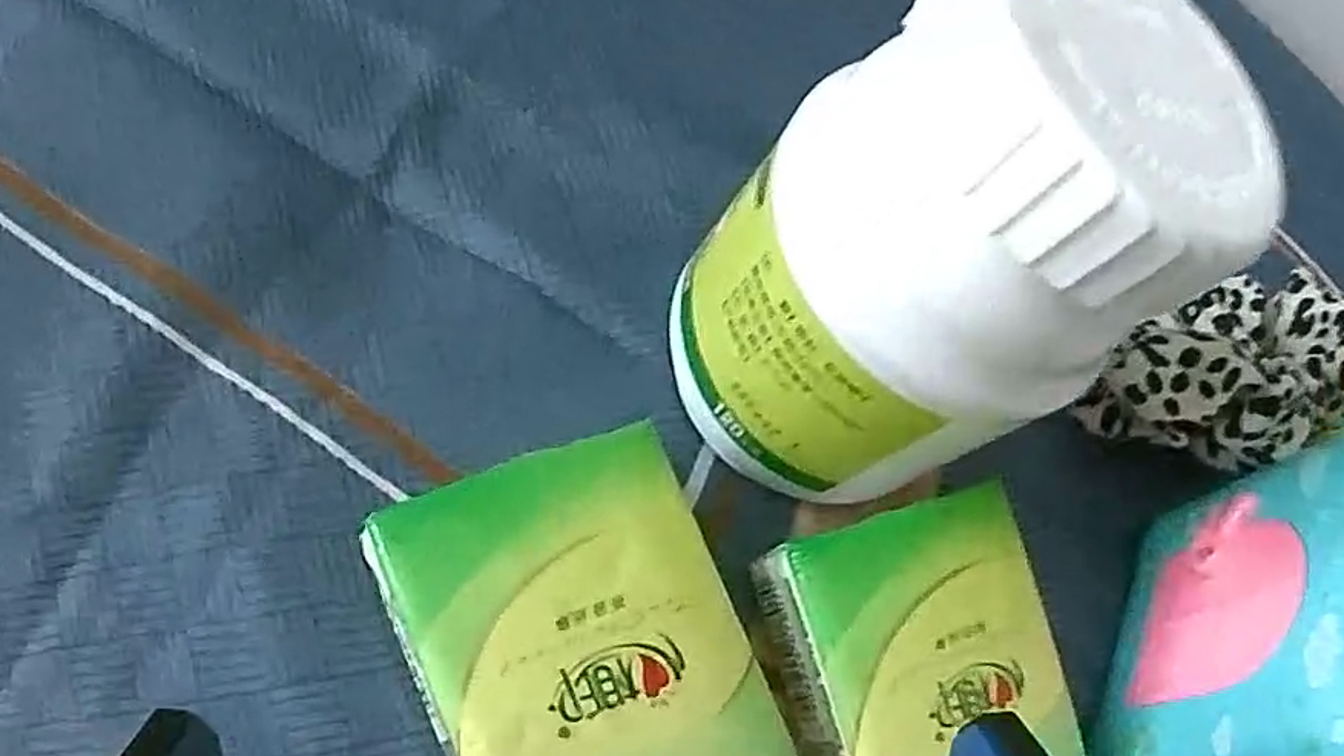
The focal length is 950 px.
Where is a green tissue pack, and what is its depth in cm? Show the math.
Pixel: (603, 712)
Opposite edges: (437, 730), (732, 608)
Apparent span = sqrt((732 - 437)^2 + (730 - 608)^2) = 319 px
True span ≈ 4.6 cm
Distance = focal length * true span / apparent span = 950 * 4.6 / 319 = 13.7 cm
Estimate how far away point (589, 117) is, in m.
0.182
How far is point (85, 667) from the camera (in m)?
0.132
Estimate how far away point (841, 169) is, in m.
0.110
